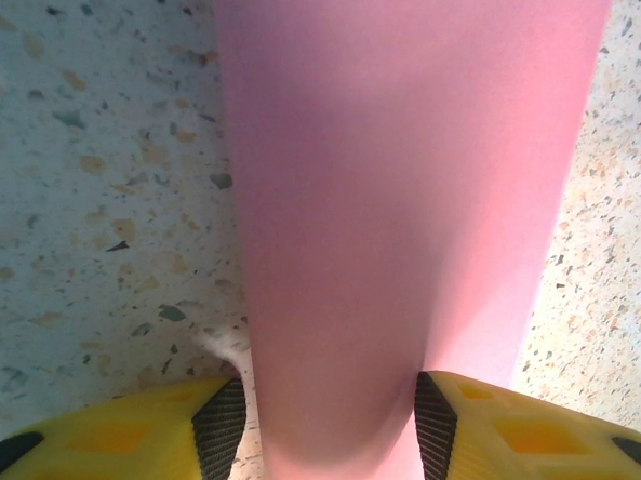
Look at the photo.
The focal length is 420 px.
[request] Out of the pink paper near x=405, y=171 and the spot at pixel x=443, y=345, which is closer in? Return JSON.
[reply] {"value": "pink paper near x=405, y=171"}
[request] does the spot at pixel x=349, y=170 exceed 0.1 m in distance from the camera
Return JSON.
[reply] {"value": false}
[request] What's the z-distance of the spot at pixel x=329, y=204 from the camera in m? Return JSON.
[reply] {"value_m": 0.076}
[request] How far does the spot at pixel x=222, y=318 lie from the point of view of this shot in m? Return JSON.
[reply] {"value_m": 0.082}
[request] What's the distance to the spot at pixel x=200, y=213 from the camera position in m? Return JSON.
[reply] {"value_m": 0.071}
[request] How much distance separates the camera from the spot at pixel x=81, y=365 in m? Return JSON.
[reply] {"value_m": 0.074}
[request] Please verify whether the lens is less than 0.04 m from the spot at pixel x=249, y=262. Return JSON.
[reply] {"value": false}
